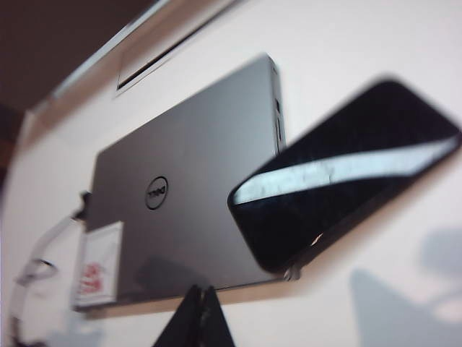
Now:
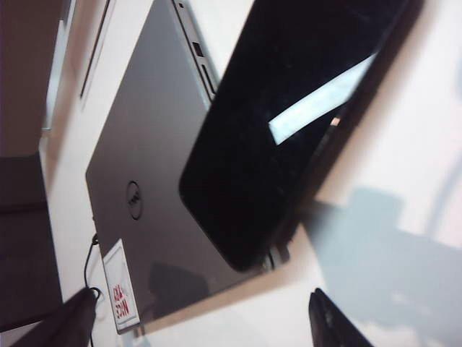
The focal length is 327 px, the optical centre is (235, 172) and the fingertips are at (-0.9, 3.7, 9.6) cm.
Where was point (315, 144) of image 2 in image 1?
[363, 200]
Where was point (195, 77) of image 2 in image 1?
[272, 125]
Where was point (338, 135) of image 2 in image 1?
[379, 199]
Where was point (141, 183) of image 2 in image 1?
[173, 182]
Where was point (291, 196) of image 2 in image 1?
[332, 228]
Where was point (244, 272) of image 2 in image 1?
[270, 273]
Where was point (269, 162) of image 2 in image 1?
[322, 201]
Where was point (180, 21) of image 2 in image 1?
[272, 81]
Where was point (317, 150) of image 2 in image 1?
[364, 203]
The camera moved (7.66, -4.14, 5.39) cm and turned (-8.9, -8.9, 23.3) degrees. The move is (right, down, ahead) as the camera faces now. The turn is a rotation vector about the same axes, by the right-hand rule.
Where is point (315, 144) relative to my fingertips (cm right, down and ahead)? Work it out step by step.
Match in image 1: (363, 200)
Lens distortion: small
With the camera's turn undone = (363, 200) rotated by (8.9, 8.9, -23.3) degrees = (417, 82)
Disparity in x = 417 − 315 = 102 px
Pixels from centre = 417 − 235 = 182 px
Depth = (focal length × move right − pixels from centre × move ahead) / disparity = (327 × 7.66 − 182 × 5.39) / 102 = (2504.82 − 980.98) / 102 = 1523.84 / 102 = 14.9 cm
Right of the camera = (x − centre x) × depth / focal length = (315 − 235) × 14.9 / 327 = 3.6 cm
Down from the camera = (y − centre y) × depth / focal length = (144 − 172) × 14.9 / 327 = -1.3 cm
Offset = (right, down, depth) − fingertips = (3.6, -1.3, 14.9) − (-0.9, 3.7, 9.6) = (4.5, -5.0, 5.3) cm
Between the fingers? no
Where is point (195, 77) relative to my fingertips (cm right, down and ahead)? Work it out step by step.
Match in image 1: (272, 125)
Lens distortion: small
With the camera's turn undone = (272, 125) rotated by (8.9, 8.9, -23.3) degrees = (292, 49)
Disparity in x = 292 − 195 = 97 px
Pixels from centre = 292 − 235 = 57 px
Depth = (focal length × move right − pixels from centre × move ahead) / disparity = (327 × 7.66 − 57 × 5.39) / 97 = (2504.82 − 307.23) / 97 = 2197.59 / 97 = 22.7 cm
Right of the camera = (x − centre x) × depth / focal length = (195 − 235) × 22.7 / 327 = -2.8 cm
Down from the camera = (y − centre y) × depth / focal length = (77 − 172) × 22.7 / 327 = -6.6 cm
Offset = (right, down, depth) − fingertips = (-2.8, -6.6, 22.7) − (-0.9, 3.7, 9.6) = (-1.9, -10.3, 13.1) cm
Between the fingers? no
